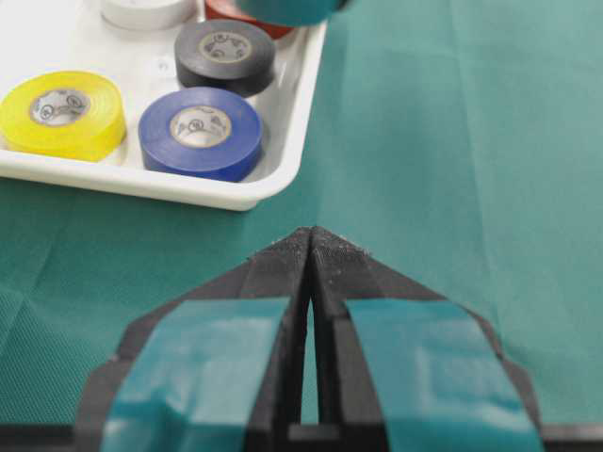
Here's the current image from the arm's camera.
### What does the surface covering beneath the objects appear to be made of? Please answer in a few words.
Woven green fabric

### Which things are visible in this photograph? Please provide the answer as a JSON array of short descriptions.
["green cloth", "white tray", "yellow roll of tape", "blue roll of tape", "black roll of tape", "white roll of tape", "red roll of tape", "blurred teal object", "black gripper with teal pads"]

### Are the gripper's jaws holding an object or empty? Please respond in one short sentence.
The gripper's jaws are empty.

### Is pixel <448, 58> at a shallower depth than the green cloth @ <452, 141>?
no

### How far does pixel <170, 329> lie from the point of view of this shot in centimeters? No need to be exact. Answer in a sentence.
From where the picture was taken, pixel <170, 329> is about 9 cm away.

